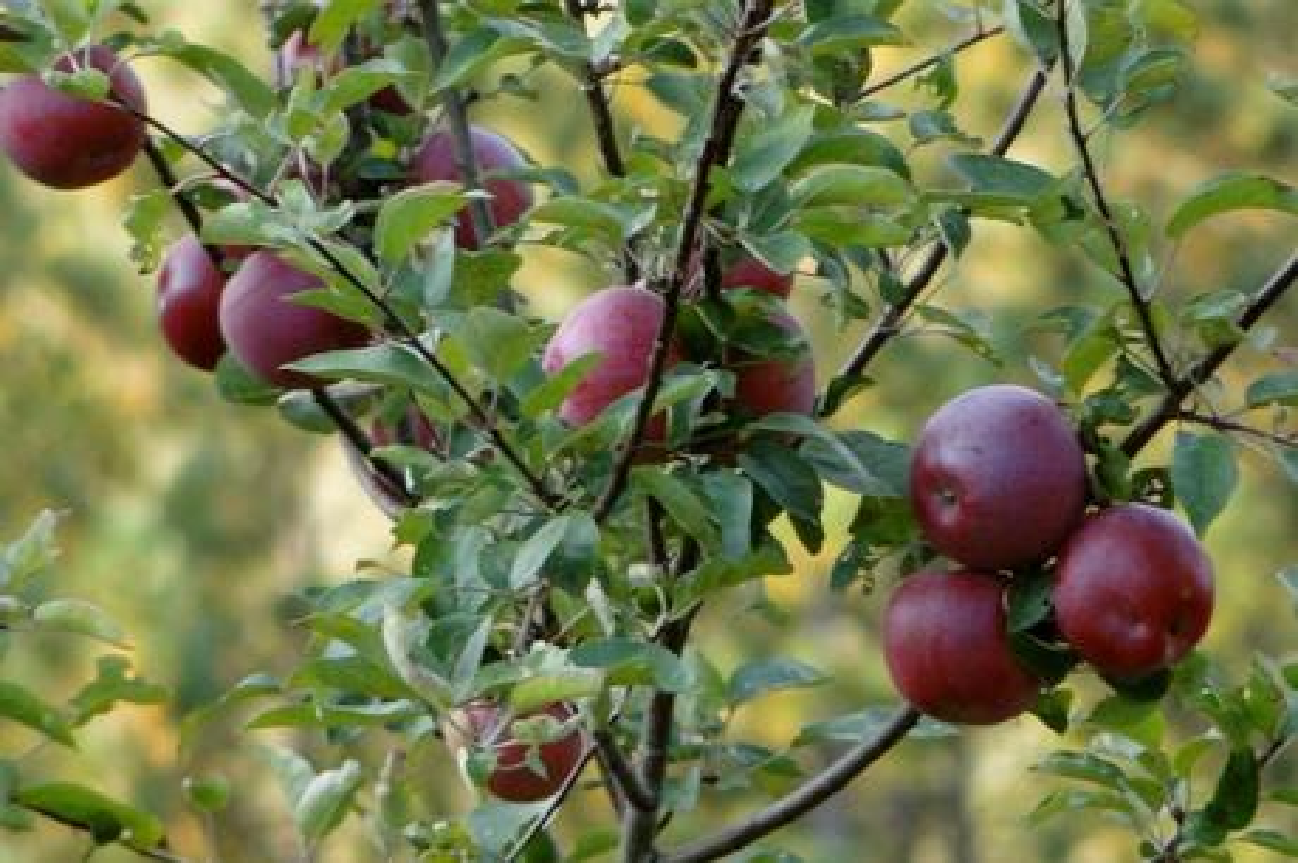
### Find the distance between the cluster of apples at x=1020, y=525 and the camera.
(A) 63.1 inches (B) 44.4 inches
A

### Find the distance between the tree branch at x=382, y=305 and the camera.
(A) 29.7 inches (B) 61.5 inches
B

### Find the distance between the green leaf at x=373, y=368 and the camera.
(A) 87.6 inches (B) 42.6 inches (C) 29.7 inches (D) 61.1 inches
D

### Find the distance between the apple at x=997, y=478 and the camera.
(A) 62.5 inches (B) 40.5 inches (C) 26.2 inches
A

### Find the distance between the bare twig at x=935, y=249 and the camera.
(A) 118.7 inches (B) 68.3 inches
B

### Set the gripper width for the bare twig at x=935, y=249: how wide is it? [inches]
0.3 inches

